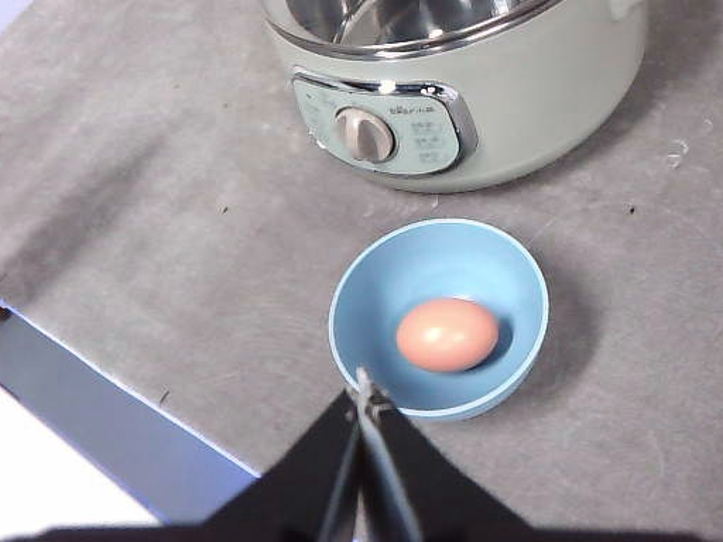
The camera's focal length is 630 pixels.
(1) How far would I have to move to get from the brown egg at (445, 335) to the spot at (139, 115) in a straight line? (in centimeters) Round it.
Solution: approx 42 centimeters
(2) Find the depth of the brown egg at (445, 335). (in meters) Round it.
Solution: 0.35 meters from the camera.
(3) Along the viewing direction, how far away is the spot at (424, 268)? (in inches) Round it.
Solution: Approximately 16 inches.
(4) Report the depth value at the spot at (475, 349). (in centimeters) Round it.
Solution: Looks like 34 centimeters.
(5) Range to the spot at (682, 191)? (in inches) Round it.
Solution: About 16 inches.
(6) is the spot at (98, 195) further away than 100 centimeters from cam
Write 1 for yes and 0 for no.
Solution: 0
